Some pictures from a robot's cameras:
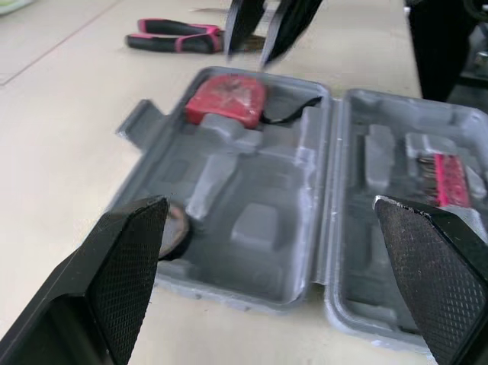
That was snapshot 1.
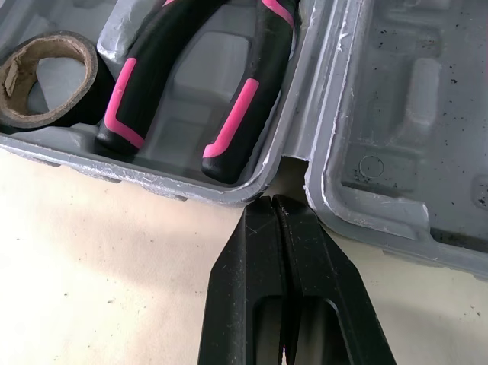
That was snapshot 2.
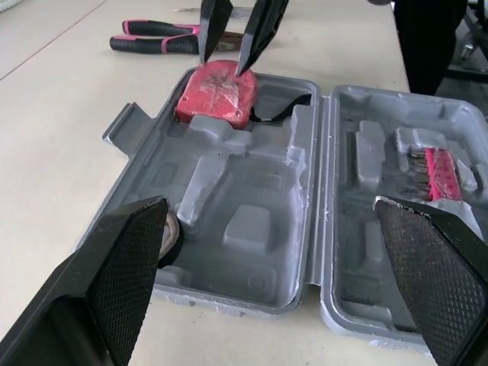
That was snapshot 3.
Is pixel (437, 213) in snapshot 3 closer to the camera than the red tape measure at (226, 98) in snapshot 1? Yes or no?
Yes.
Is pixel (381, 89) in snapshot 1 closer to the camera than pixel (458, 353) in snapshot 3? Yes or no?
No.
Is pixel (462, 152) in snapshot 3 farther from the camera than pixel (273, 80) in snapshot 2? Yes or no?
Yes.
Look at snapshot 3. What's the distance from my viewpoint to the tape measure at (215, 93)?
24.3cm.
